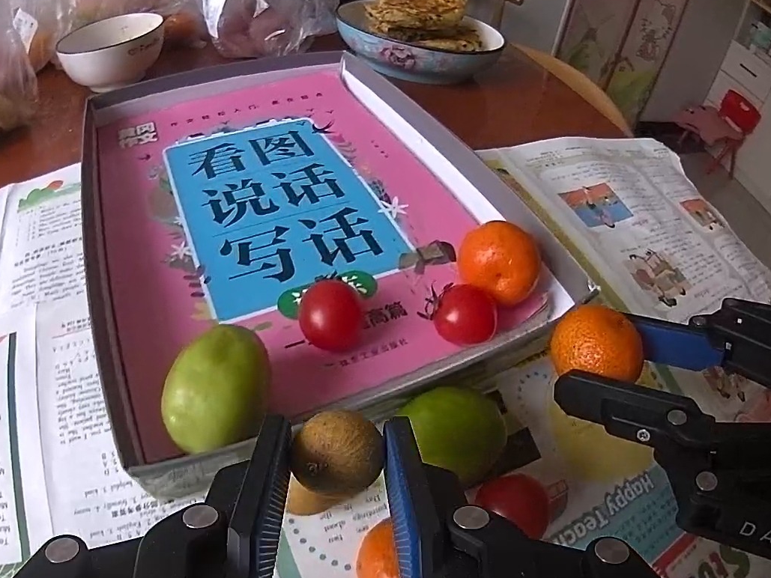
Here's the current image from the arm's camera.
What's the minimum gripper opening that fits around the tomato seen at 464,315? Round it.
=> 3 centimeters
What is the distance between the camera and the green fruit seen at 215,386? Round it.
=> 15 centimeters
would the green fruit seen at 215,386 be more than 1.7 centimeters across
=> yes
